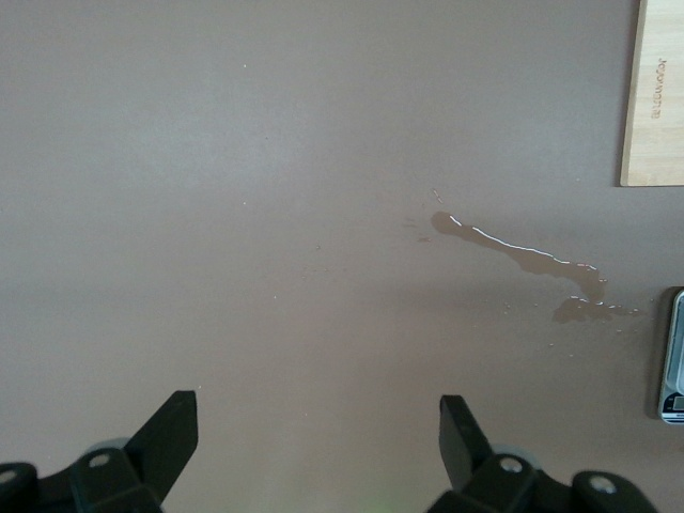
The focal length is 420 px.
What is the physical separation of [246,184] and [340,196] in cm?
12.8

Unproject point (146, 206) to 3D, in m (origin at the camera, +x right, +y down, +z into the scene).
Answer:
(-0.274, -0.075, 0.570)

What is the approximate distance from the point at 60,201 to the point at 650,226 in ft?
2.668

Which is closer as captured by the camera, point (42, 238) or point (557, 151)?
point (557, 151)

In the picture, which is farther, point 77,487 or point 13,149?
point 13,149

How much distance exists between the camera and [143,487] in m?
0.090

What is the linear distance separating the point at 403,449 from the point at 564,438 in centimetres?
24.6

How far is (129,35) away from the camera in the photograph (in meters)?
0.527

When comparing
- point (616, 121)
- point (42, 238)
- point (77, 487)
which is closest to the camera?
point (77, 487)

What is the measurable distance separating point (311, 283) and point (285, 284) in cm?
3.6

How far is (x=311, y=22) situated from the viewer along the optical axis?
520 millimetres

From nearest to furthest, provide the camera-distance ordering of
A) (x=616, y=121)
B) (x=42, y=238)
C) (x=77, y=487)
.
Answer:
(x=77, y=487) → (x=616, y=121) → (x=42, y=238)

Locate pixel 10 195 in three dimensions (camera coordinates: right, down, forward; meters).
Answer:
(-0.465, -0.092, 0.570)

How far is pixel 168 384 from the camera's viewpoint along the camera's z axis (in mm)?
621

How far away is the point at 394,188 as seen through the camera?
55.8cm

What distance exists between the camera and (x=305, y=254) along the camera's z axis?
1.898 feet

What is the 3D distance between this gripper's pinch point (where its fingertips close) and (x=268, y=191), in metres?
0.438

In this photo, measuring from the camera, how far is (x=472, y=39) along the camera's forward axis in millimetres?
519

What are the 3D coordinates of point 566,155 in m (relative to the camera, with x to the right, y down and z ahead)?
(0.294, -0.140, 0.545)

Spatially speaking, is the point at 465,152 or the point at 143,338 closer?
the point at 465,152

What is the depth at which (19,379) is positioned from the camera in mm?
624

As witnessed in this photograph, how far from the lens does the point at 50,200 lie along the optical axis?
1.871 ft

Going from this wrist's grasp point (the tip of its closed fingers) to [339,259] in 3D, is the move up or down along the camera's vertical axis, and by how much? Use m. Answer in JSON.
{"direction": "up", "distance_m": 0.065}

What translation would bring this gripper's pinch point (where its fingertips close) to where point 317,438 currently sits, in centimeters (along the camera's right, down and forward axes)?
(-3.2, 21.0, 46.9)

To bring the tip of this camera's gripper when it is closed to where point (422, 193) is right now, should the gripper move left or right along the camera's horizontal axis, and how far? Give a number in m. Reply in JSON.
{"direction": "right", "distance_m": 0.115}

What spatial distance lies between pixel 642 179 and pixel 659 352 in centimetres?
25.4

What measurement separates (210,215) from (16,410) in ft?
1.443
